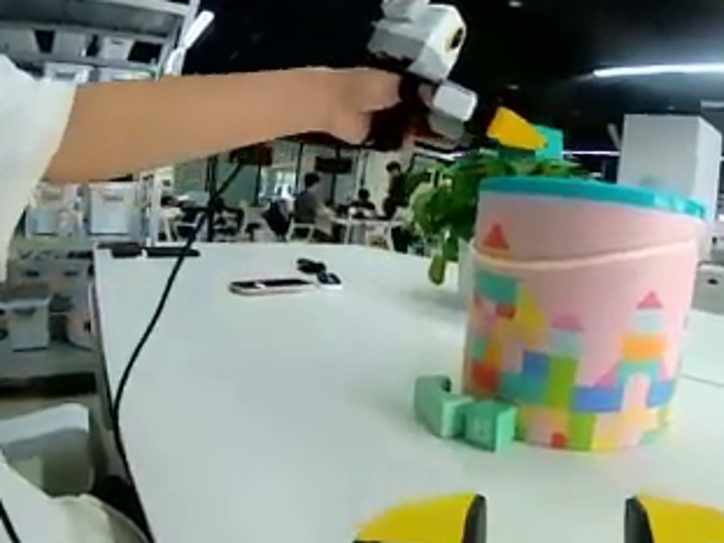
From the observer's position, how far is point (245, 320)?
70.9 centimetres

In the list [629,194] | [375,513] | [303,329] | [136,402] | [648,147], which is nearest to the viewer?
[375,513]

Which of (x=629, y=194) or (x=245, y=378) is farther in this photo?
(x=245, y=378)

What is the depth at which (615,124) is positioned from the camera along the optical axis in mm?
4909

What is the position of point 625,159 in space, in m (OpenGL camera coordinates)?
(2.758, 1.243, -4.596)

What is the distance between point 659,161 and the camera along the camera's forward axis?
169.53 inches

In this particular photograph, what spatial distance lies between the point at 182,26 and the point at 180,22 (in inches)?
4.78

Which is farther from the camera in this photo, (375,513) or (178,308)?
(178,308)

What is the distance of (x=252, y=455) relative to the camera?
1.058 ft

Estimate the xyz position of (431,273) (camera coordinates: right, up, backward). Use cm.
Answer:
(13.6, -0.5, -94.5)

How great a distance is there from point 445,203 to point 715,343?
534mm

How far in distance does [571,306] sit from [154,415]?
13.45 inches

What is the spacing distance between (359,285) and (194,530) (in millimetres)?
886

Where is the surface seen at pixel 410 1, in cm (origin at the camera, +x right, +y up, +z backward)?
(2.6, 23.6, -38.5)

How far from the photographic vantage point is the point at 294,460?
320 mm

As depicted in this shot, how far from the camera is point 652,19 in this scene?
282.8 centimetres

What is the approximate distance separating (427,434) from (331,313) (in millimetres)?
454

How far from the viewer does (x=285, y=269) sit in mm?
1239

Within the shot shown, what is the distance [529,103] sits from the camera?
16.423 feet

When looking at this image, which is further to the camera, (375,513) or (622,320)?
(622,320)

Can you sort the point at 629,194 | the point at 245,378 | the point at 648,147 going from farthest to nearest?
the point at 648,147
the point at 245,378
the point at 629,194

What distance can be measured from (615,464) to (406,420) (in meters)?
0.172

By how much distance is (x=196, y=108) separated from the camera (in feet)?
1.216
